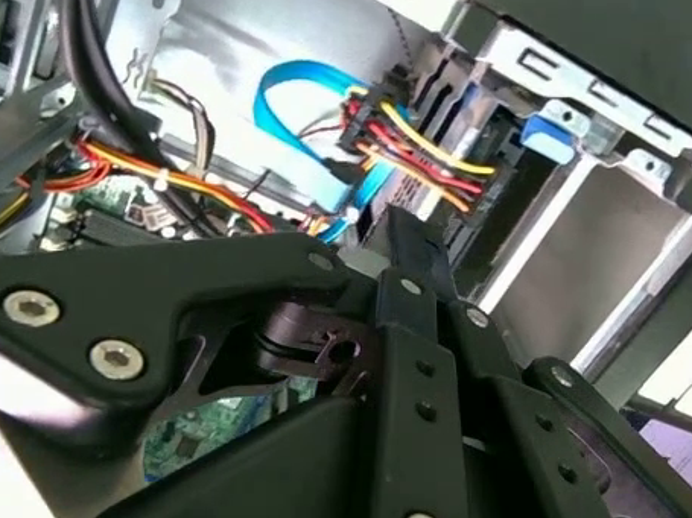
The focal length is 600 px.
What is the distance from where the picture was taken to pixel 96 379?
0.066m

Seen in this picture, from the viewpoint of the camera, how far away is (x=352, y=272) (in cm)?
12.4

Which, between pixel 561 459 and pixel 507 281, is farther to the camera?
pixel 507 281

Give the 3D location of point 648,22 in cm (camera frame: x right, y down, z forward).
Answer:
(8.4, -6.6, 16.6)

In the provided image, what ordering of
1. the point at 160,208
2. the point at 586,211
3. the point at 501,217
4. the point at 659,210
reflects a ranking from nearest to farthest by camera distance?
the point at 501,217, the point at 659,210, the point at 586,211, the point at 160,208

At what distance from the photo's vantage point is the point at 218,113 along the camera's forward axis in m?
0.348

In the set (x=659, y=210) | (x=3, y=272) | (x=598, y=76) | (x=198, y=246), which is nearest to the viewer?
(x=3, y=272)

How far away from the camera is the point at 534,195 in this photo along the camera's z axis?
0.690 feet

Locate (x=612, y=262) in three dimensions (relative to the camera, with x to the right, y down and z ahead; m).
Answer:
(0.116, 0.001, 0.259)

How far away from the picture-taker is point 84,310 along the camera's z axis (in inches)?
2.93

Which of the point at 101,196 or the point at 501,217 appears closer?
the point at 501,217

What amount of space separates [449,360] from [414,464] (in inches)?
1.09

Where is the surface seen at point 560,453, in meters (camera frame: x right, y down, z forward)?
(0.031, 0.028, 0.086)

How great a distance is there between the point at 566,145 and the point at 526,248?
1.66 inches

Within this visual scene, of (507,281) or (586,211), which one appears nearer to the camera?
(507,281)

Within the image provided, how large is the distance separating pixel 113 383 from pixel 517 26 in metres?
0.150

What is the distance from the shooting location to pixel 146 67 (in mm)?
274

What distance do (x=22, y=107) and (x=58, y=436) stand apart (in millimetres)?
214

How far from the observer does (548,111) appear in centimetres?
19.1

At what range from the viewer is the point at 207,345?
0.098 meters

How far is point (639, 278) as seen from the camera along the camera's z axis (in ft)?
0.696

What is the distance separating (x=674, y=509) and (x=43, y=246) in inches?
13.18

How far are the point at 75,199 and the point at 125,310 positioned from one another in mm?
299
